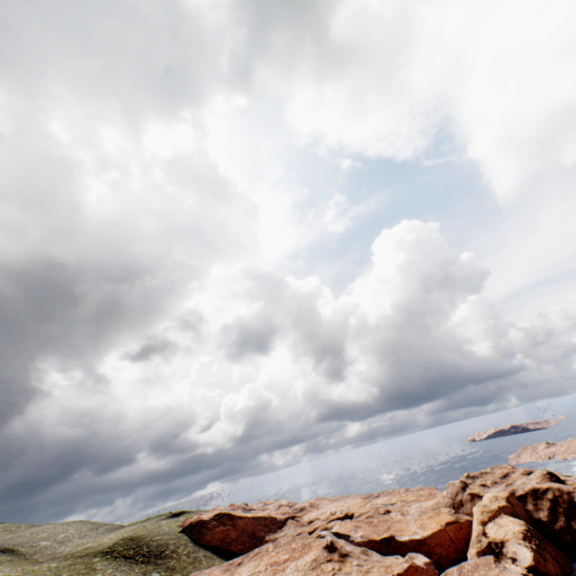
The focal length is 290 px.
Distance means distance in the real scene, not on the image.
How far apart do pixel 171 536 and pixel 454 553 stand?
196 ft

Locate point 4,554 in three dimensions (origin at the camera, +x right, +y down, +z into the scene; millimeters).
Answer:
(-66033, 62253, 67188)

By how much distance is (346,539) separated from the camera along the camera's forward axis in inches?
2211

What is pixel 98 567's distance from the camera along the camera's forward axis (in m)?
56.1

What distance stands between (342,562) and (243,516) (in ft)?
110

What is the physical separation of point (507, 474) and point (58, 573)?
104 meters

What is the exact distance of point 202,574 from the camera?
52844 millimetres

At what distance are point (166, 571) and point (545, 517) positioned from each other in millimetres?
72158

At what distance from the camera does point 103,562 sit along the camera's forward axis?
57.7 meters

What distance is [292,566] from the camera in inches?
1959

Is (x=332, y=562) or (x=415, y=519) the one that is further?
(x=415, y=519)

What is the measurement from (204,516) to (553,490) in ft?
253

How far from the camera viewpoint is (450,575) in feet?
140

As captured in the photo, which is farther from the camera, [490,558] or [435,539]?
[435,539]

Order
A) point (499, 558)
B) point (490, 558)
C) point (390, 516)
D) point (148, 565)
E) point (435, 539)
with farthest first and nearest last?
point (390, 516) → point (148, 565) → point (435, 539) → point (499, 558) → point (490, 558)

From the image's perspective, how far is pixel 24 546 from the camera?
232 feet

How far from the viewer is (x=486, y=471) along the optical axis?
260 ft

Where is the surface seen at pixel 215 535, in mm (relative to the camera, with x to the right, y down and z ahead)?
(-17153, 58705, 68188)

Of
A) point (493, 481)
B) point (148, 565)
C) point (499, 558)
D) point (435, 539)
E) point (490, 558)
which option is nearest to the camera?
point (490, 558)

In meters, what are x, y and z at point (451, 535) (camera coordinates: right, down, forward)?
(29.74, 45.15, 52.44)

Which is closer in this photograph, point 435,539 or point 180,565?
point 435,539

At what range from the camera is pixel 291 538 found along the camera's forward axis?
58.9m

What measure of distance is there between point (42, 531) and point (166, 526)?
3447cm
